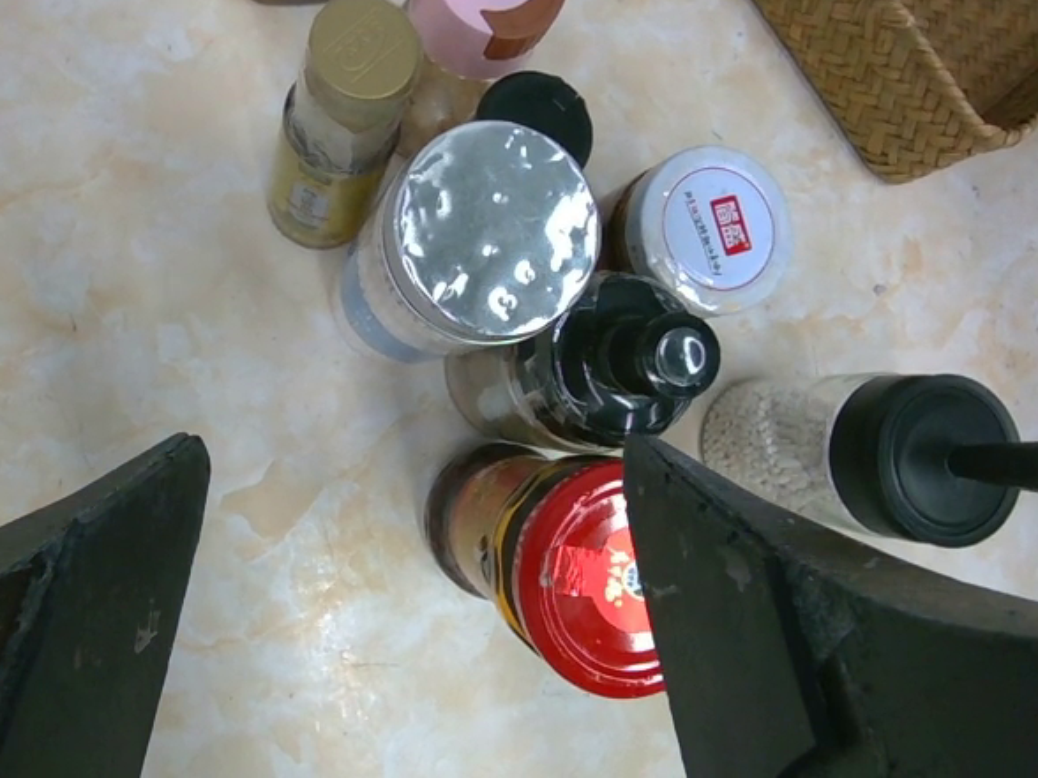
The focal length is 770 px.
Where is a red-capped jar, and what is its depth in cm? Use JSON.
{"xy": [586, 577], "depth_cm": 20.8}
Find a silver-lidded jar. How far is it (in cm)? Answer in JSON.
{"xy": [495, 230], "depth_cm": 19.6}
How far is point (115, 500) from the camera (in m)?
0.106
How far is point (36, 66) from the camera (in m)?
0.319
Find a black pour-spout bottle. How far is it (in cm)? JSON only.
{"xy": [615, 364], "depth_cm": 23.0}
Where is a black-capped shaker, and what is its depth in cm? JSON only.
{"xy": [924, 457], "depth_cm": 26.3}
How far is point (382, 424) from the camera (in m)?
0.338
